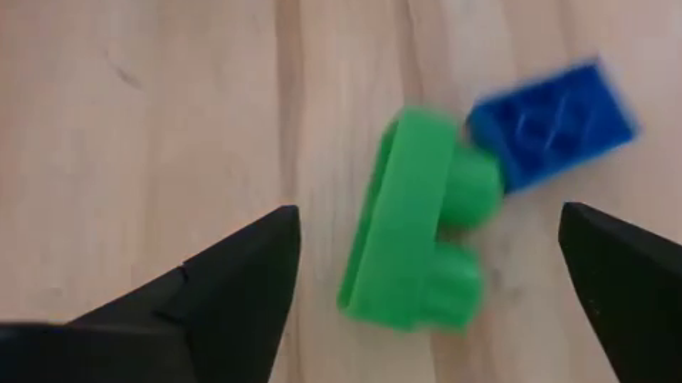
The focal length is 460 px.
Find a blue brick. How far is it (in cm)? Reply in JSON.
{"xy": [551, 123], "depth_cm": 16.8}
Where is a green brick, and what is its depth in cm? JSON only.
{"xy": [422, 224], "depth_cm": 14.5}
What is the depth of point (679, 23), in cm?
21.4
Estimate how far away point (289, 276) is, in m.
0.097
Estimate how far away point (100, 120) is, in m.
0.174
